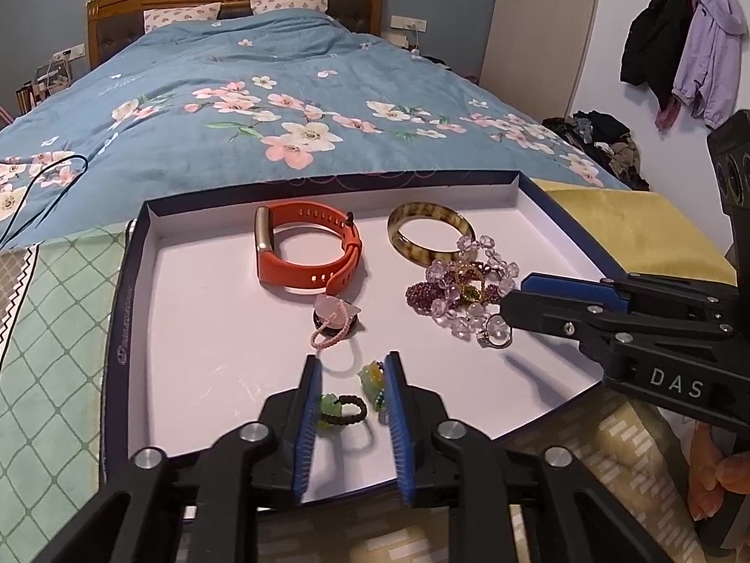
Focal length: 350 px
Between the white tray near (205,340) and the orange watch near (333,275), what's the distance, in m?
0.073 m
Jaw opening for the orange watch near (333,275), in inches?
2.3 in
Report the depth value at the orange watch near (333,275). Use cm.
17.9 cm
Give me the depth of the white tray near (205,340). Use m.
0.163 m
